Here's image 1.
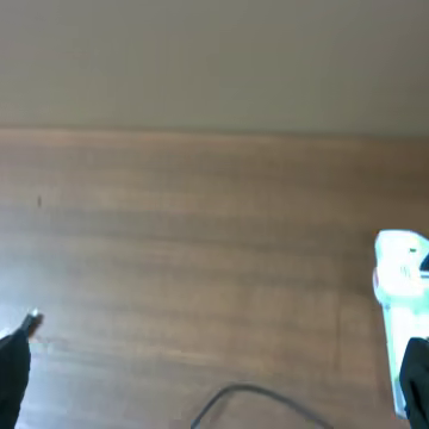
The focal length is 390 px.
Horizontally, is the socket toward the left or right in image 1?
Right

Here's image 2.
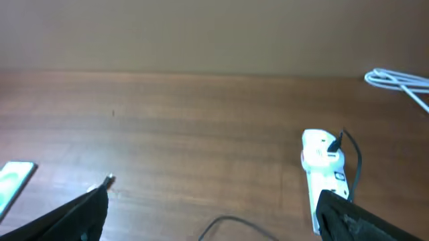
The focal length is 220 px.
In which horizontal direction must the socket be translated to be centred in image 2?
Left

